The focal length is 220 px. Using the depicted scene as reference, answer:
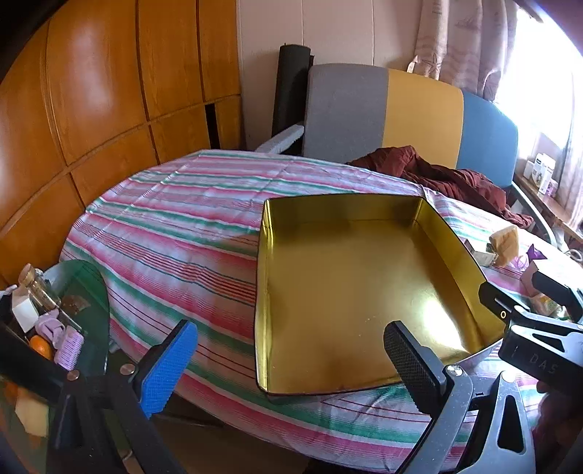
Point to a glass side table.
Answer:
(76, 291)

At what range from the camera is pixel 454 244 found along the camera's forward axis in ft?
0.860

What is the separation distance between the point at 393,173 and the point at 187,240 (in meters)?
0.563

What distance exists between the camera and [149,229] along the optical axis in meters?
0.382

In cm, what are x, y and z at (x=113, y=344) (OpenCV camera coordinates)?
(-24.6, 12.4, 22.0)

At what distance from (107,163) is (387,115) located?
3.754ft

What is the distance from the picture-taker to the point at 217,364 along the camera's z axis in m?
0.207

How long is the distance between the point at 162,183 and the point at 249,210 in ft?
1.111

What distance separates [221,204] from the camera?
0.427m

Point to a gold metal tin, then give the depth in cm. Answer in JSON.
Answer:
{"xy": [452, 233], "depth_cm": 26.6}

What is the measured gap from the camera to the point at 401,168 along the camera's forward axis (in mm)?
571

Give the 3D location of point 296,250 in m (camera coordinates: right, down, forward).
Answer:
(0.009, -0.007, 0.323)

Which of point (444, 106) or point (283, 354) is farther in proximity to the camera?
point (444, 106)

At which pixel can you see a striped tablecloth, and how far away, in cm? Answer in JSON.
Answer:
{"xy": [175, 226], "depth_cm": 38.4}

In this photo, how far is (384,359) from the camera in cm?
20.4

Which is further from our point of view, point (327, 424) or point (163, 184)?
point (163, 184)

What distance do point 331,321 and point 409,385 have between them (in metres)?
0.168

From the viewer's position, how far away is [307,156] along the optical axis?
3.408 feet

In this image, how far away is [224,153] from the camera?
660 millimetres

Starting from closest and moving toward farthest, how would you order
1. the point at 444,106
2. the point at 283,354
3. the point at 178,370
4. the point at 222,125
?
1. the point at 178,370
2. the point at 283,354
3. the point at 444,106
4. the point at 222,125
